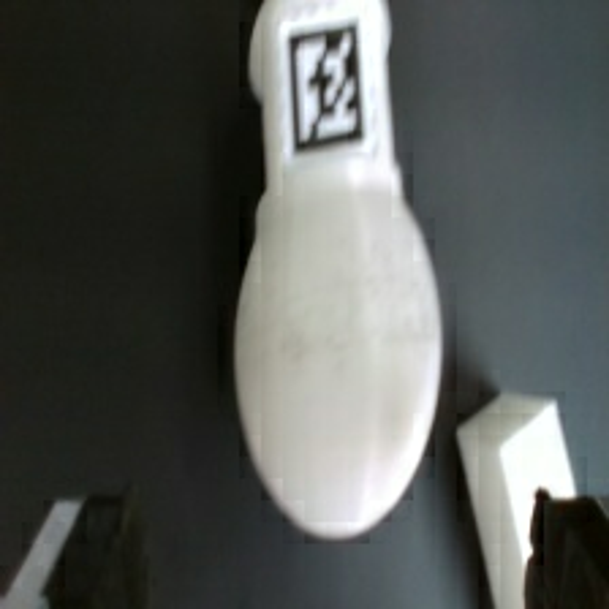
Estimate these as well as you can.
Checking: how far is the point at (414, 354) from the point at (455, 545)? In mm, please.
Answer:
Close to 77 millimetres.
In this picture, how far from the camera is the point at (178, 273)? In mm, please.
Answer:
It's 154 millimetres away.
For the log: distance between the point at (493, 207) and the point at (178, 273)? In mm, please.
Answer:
It's about 121 millimetres.
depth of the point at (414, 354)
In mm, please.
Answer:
Around 106 millimetres.
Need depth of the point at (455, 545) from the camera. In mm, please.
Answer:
It's roughly 162 millimetres from the lens.
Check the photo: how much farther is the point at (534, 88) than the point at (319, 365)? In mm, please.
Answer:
It's 70 millimetres farther away.
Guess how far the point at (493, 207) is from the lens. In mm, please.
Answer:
Roughly 169 millimetres from the viewpoint.
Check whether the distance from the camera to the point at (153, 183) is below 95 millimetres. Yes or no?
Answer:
No
